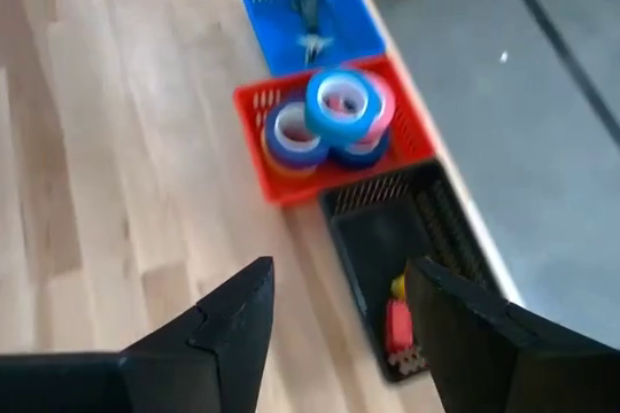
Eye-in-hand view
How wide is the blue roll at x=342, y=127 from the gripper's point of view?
2.5 in.

